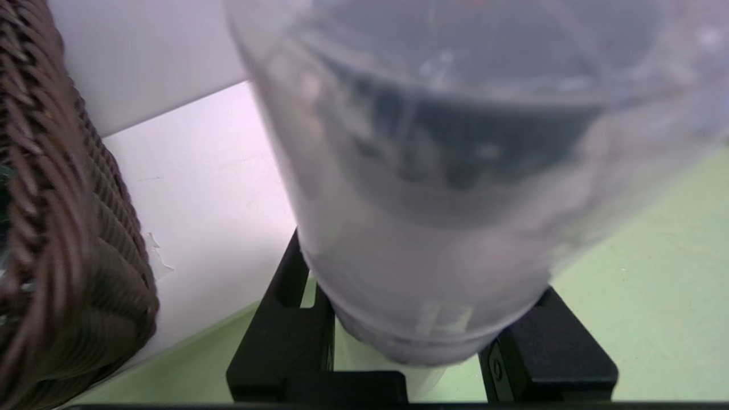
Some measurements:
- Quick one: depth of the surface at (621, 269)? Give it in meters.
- 0.172m from the camera.
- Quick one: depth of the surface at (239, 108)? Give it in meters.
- 0.256m from the camera.
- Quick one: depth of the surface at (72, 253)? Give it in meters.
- 0.092m from the camera.
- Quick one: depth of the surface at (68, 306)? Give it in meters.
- 0.087m from the camera.
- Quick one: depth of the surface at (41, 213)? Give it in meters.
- 0.093m from the camera.
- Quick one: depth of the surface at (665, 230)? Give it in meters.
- 0.180m from the camera.
